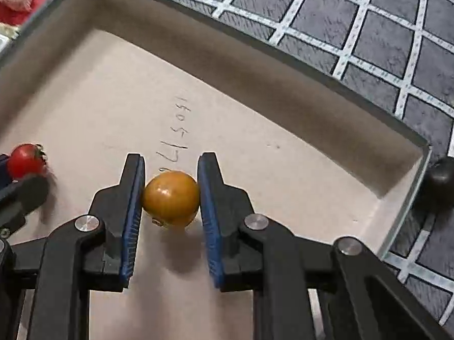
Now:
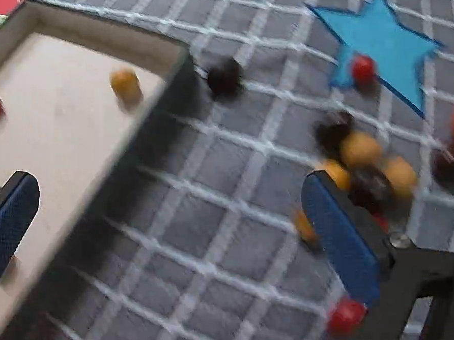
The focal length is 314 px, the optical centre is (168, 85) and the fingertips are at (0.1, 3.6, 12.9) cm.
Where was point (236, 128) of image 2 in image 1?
[436, 262]
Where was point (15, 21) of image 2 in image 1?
[70, 1]
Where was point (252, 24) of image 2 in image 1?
out of view
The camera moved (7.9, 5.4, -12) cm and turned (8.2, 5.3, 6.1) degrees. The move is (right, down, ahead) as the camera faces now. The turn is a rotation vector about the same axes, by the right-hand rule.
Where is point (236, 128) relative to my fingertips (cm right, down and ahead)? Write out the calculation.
In image 1: (436, 262)
Lens distortion: too large to triangulate
Estimated depth ≈ 20.6 cm
Right of the camera ≈ 4.6 cm
Down from the camera ≈ 2.9 cm
Offset = (right, down, depth) − fingertips = (4.6, 2.9, 20.6) − (0.1, 3.6, 12.9) = (4.5, -0.7, 7.7) cm
Between the fingers? no
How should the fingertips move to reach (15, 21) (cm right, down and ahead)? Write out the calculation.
In image 1: (70, 1)
Lens distortion: too large to triangulate
Estimated depth ≈ 30.3 cm
Right of the camera ≈ -16.4 cm
Down from the camera ≈ -7.0 cm
Offset = (right, down, depth) − fingertips = (-16.4, -7.0, 30.3) − (0.1, 3.6, 12.9) = (-16.5, -10.6, 17.4) cm
Between the fingers? no
